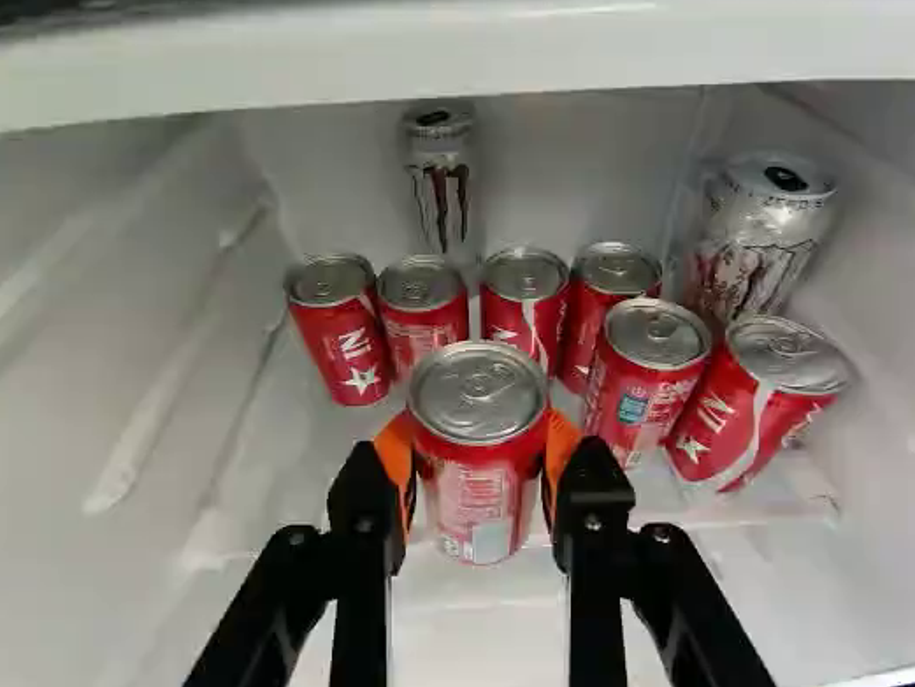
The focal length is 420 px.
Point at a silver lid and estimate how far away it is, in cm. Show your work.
Position in the image: (476, 390)
Endpoints: (410, 393), (547, 393)
Span in pixels = 547 - 410 = 137 px
Actual span: about 5.2 cm
Distance = focal length * actual span / span in pixels = 420 * 5.2 / 137 = 15.9 cm
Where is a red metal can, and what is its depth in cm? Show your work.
Position in the image: (655, 345)
Endpoints: (595, 358), (684, 403)
Span in pixels = sqrt((684 - 595)^2 + (403 - 358)^2) = 100 px
Actual span: about 5.1 cm
Distance = focal length * actual span / span in pixels = 420 * 5.1 / 100 = 21.4 cm
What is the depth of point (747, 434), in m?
0.22
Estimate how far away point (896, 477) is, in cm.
21.2
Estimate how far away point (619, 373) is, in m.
0.22
